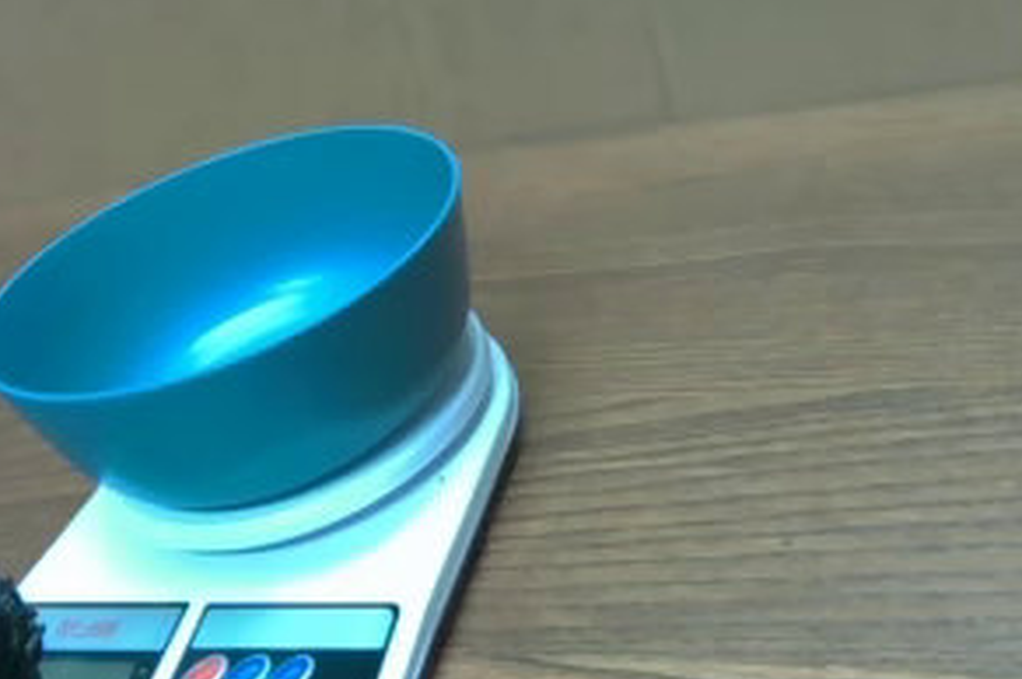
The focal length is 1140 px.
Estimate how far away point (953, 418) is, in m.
0.380
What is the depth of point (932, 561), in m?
0.329
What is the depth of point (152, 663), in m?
0.338
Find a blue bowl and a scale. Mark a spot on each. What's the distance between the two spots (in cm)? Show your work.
Blue bowl: at (264, 243), depth ≈ 46.6 cm
Scale: at (239, 621), depth ≈ 34.3 cm
Gap across the image ≈ 11.7 cm
Depth gap = 46.6 - 34.3 = 12.3 cm
Total distance = √(gap across the image² + depth gap²) = √(11.7² + 12.3²) = 17.0 cm
